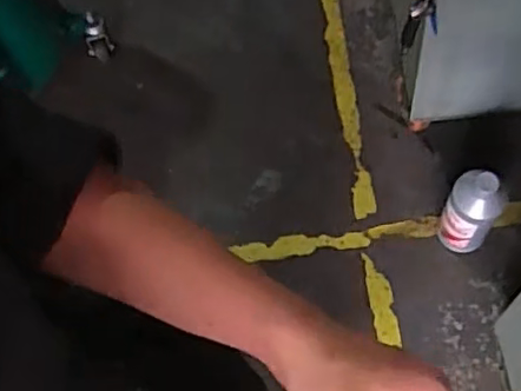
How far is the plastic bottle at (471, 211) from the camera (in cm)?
134.7
